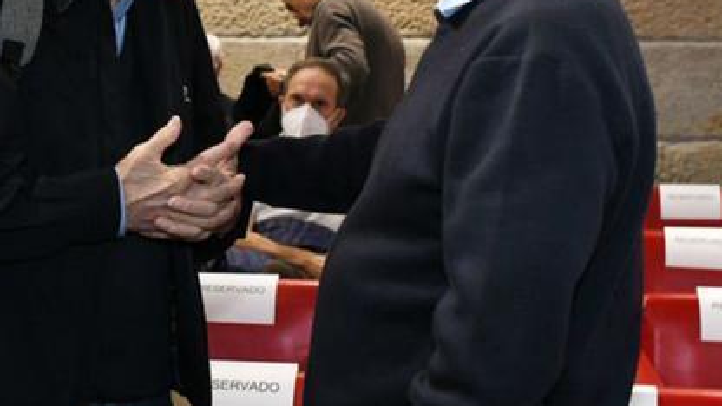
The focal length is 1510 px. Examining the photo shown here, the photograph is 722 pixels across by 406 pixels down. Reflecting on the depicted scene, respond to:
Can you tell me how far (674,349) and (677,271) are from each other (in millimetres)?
970

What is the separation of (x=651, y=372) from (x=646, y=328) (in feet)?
0.58

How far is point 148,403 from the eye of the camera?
6.39 ft

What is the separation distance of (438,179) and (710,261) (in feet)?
8.83

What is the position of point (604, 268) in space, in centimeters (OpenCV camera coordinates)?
(24, 6, 155)

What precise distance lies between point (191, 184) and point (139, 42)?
25cm

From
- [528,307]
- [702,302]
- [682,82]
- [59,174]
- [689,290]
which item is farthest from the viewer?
[682,82]

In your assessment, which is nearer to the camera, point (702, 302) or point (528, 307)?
point (528, 307)

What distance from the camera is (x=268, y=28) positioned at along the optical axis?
21.6 feet

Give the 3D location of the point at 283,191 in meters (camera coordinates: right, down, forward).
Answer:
(-0.11, -0.02, 2.09)

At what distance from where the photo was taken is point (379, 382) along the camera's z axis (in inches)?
62.6

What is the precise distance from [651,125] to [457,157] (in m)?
0.23

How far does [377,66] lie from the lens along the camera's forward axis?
5672 mm

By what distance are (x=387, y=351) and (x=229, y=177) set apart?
404 mm

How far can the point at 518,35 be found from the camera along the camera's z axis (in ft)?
4.78

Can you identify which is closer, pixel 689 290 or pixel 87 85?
pixel 87 85

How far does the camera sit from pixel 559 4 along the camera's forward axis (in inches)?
58.2

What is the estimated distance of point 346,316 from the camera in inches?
63.2

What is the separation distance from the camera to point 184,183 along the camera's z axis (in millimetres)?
1827

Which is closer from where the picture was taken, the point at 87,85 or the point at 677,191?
the point at 87,85

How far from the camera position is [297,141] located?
2120mm

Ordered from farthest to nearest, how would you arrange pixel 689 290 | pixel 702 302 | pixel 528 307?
pixel 689 290 > pixel 702 302 > pixel 528 307

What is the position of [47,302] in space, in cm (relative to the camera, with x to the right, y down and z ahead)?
(-38, 12, 183)
